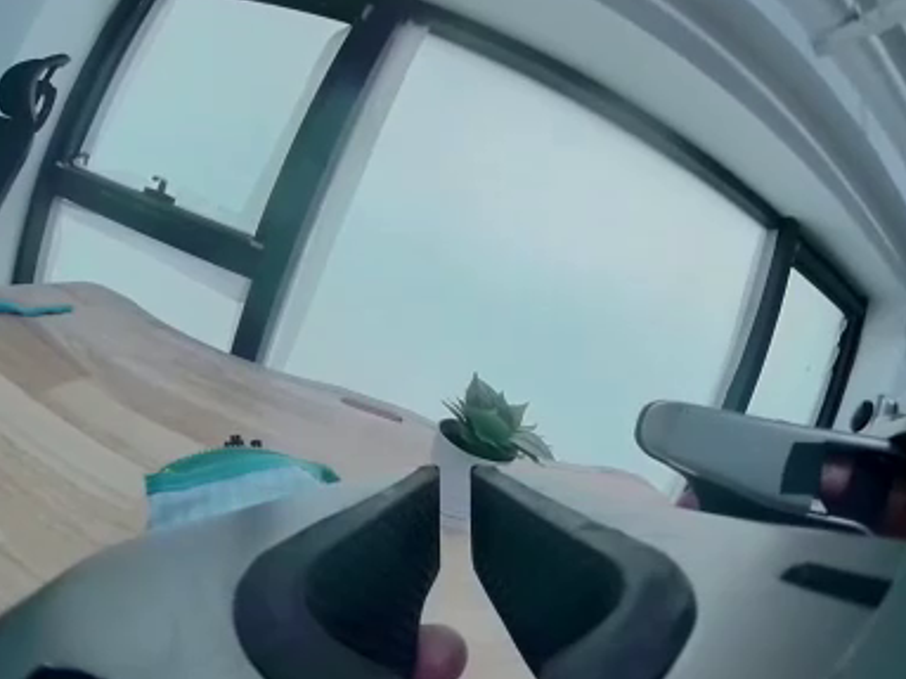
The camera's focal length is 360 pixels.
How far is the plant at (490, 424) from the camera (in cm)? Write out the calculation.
True span ≈ 13.9 cm
Endpoints: (450, 400), (545, 458)
Apparent span = √((545 - 450)² + (458 - 400)²) = 111 px
Distance = focal length · true span / apparent span = 360 · 13.9 / 111 = 45.1 cm
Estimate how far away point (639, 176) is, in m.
1.08
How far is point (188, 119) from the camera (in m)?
0.87
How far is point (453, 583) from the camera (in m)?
0.30
